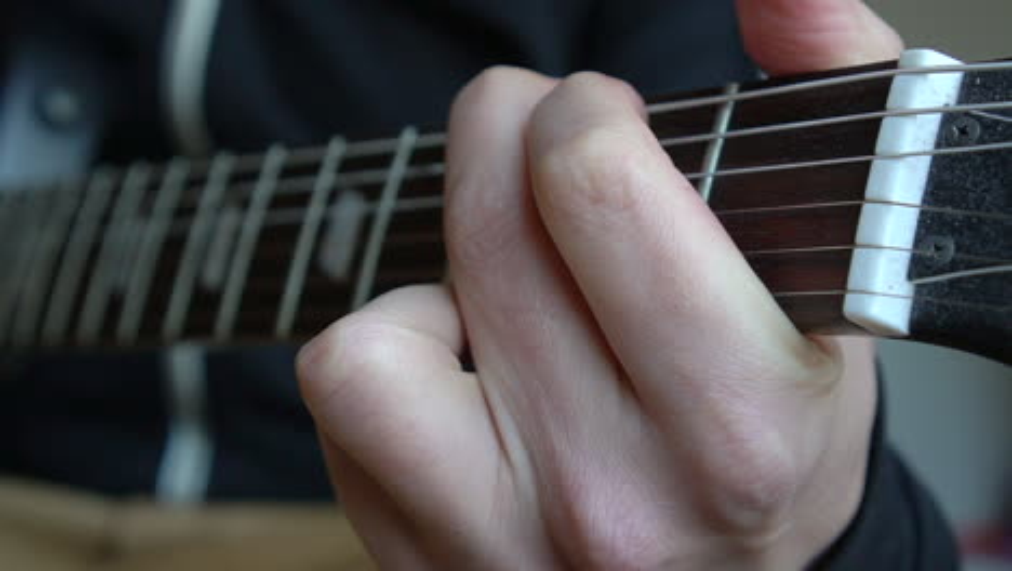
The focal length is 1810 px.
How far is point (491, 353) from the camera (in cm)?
31.8
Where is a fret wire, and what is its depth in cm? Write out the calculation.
Position in the image: (308, 236)
Edges: (277, 336), (338, 139)
Size in pixels = sqrt((338 - 277)^2 + (336 - 139)^2) = 206 px
Actual size: about 4.6 cm
Distance = focal length * actual size / size in pixels = 1810 * 4.6 / 206 = 40.4 cm
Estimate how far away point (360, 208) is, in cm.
38.8
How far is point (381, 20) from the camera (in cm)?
49.5
